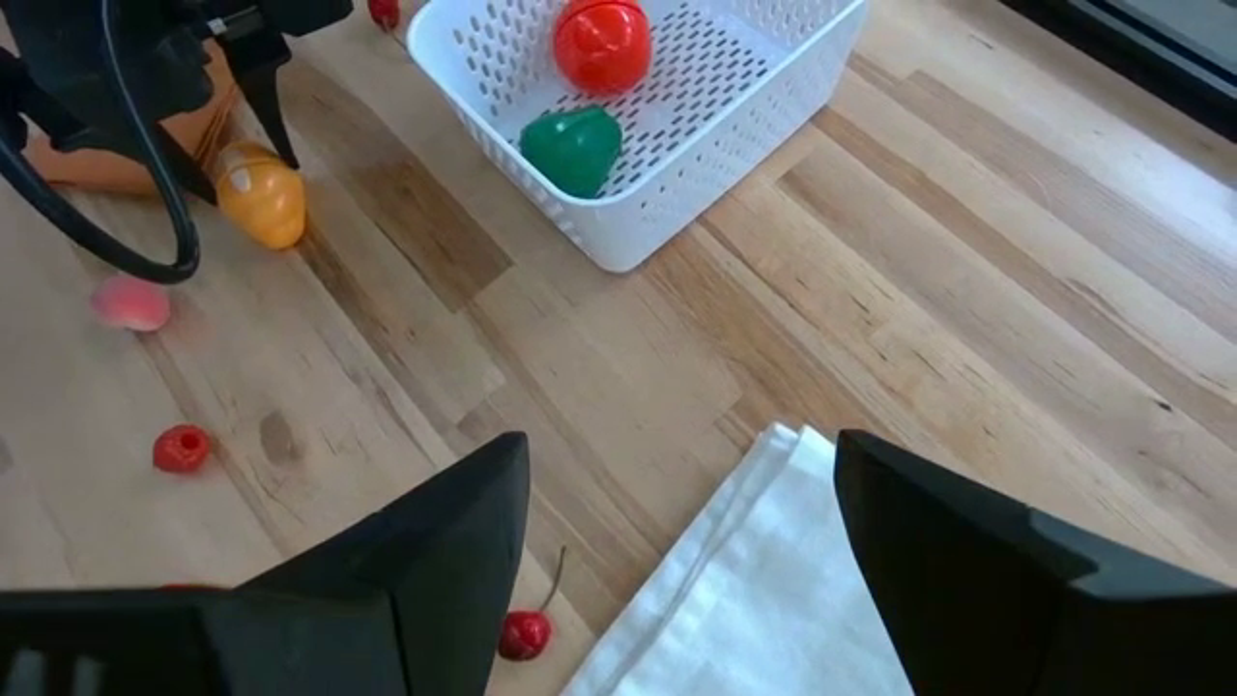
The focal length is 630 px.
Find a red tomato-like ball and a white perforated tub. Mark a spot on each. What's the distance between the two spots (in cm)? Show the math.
Red tomato-like ball: at (602, 45), depth ≈ 33.2 cm
White perforated tub: at (638, 116), depth ≈ 36.4 cm
Difference across the image ≈ 3.3 cm
Depth difference = 36.4 - 33.2 = 3.2 cm
Total distance = sqrt(difference across the image^2 + depth difference^2) = sqrt(3.3^2 + 3.2^2) = 4.6 cm
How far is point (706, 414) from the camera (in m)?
0.307
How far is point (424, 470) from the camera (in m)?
0.311
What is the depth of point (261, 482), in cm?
31.7
